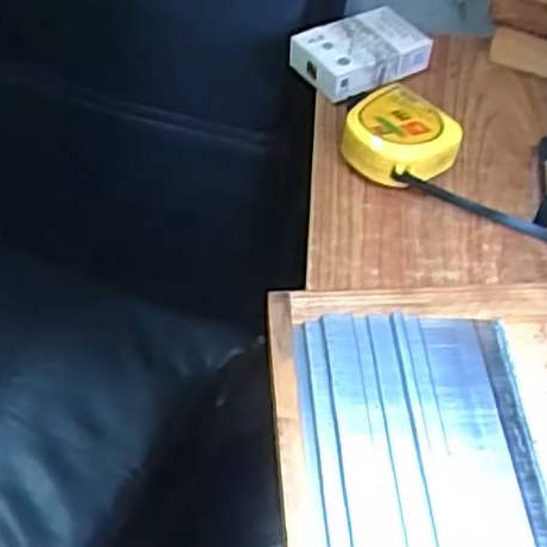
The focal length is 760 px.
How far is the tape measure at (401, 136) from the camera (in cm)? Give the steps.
Edge pixels: (351, 107), (446, 171)
Real span ~ 7.5 cm
Span in pixels = sqrt((446 - 351)**2 + (171 - 107)**2) = 115 px
Distance from the camera = focal length * real span / span in pixels = 760 * 7.5 / 115 = 49.6 cm
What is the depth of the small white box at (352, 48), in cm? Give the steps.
Edge pixels: (299, 75), (422, 32)
Real span ~ 9.6 cm
Span in pixels = sqrt((422 - 299)**2 + (75 - 32)**2) = 130 px
Distance from the camera = focal length * real span / span in pixels = 760 * 9.6 / 130 = 56.1 cm
